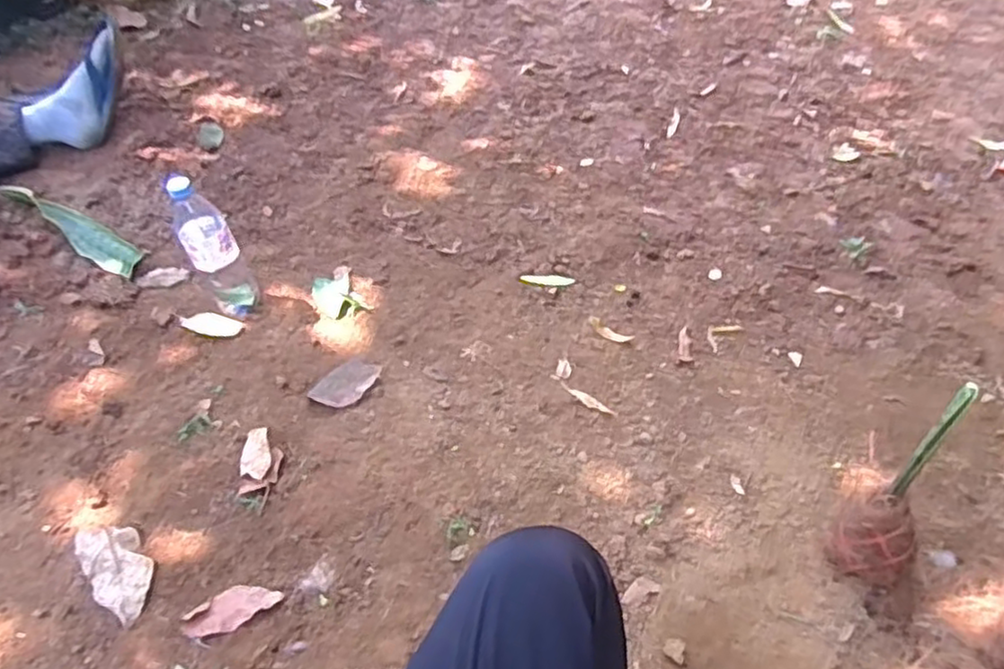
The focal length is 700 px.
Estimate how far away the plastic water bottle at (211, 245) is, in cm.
108.5
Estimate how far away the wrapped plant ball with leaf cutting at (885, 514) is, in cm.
73.7
